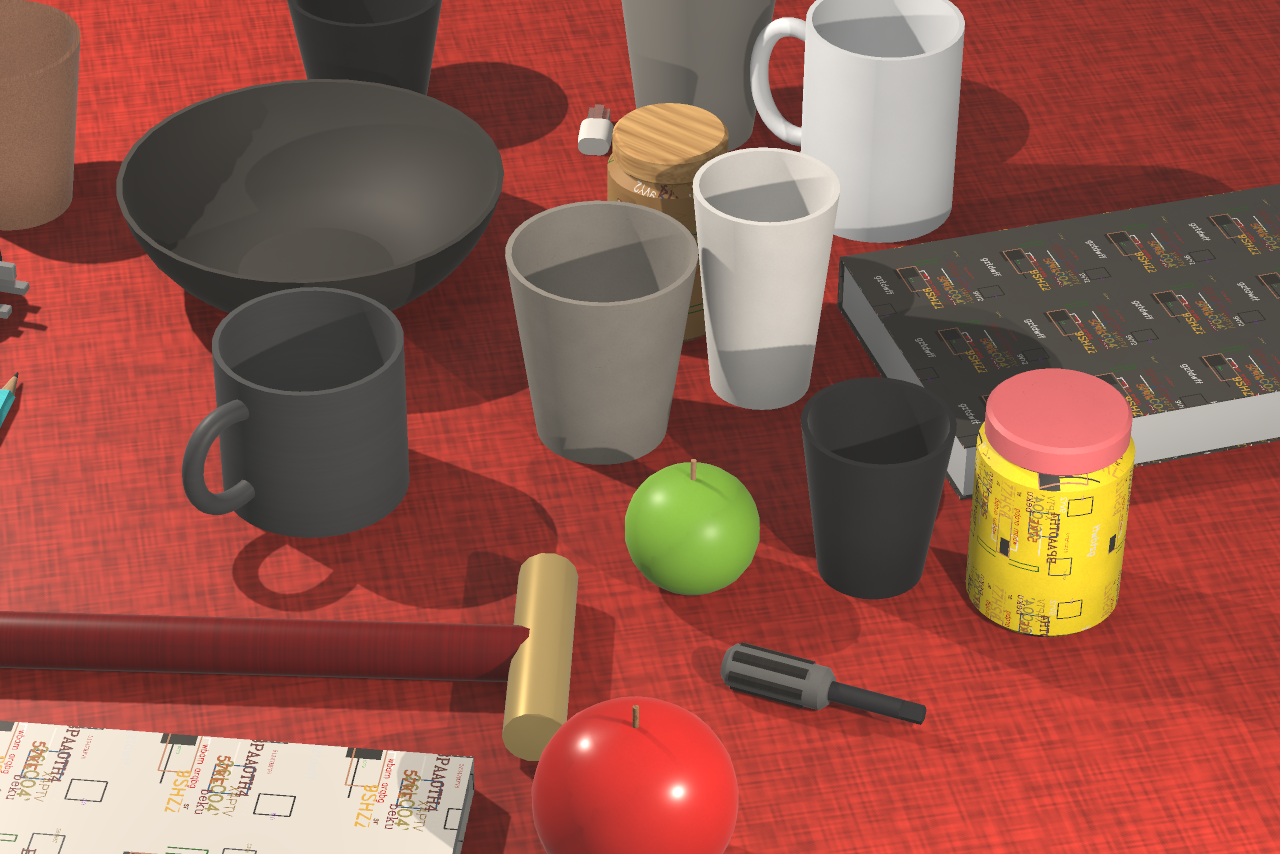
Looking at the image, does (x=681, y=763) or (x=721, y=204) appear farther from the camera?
(x=721, y=204)

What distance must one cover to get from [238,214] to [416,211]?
9.3cm

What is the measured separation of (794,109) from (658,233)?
29.6 centimetres

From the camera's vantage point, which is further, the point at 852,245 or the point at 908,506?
the point at 852,245

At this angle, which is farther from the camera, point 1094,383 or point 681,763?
point 1094,383

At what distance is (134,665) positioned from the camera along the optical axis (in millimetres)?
1475

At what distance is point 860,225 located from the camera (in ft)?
5.803

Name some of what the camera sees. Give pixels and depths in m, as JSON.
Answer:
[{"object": "hammer", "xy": [337, 648], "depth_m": 1.468}, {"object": "cup", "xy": [763, 270], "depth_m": 1.594}]

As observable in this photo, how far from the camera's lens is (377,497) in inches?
61.76

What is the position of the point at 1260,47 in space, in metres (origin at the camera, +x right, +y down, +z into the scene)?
(0.357, -0.218, 1.944)

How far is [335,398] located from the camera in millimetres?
1523

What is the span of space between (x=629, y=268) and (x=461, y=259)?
0.102 metres

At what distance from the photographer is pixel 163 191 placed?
68.68 inches

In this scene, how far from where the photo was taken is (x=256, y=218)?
177.4 centimetres

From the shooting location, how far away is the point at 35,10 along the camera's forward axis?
1777 mm

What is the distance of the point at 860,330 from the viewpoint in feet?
5.580

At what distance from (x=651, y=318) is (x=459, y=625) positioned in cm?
18.0

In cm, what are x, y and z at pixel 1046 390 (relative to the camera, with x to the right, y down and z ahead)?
(17.8, -1.6, 148.2)
